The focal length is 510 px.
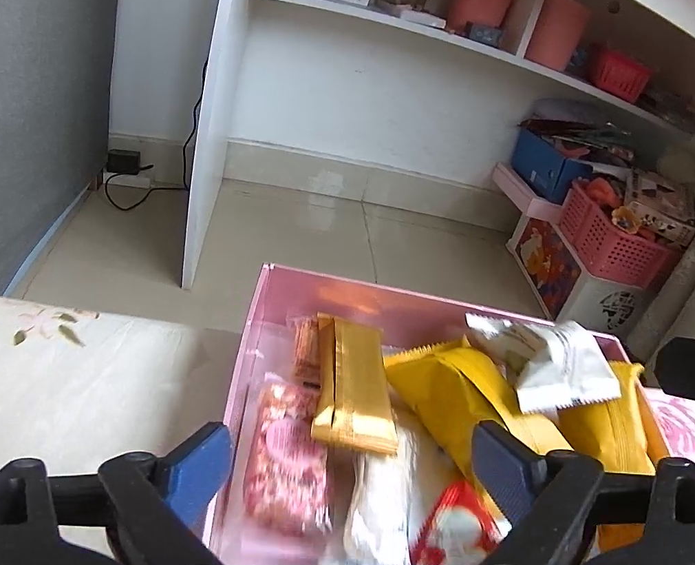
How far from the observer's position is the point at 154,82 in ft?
3.007

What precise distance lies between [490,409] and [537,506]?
17.3 centimetres

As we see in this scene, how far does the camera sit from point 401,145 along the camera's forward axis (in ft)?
3.652

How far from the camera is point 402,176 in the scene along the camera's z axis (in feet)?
3.763

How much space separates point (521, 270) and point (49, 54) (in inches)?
40.27

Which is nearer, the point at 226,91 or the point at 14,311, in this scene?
the point at 14,311

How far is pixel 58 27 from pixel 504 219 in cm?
103.9

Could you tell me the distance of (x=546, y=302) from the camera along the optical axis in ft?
3.318

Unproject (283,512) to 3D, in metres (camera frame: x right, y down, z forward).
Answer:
(-0.027, 0.094, 0.196)

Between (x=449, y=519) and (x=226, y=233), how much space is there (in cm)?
81.9

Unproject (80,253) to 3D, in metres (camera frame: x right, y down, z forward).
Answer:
(-0.445, -0.054, 0.776)

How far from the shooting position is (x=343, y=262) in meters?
0.970

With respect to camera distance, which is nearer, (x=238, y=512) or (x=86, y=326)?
(x=238, y=512)

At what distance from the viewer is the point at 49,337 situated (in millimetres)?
260

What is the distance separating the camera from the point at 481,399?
24.7 cm

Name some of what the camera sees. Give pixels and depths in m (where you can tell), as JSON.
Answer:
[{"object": "long bar", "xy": [356, 387], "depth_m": 0.246}, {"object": "box", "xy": [252, 339]}, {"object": "crinkled packet", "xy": [562, 366], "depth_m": 0.247}]

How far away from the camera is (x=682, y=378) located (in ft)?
0.400
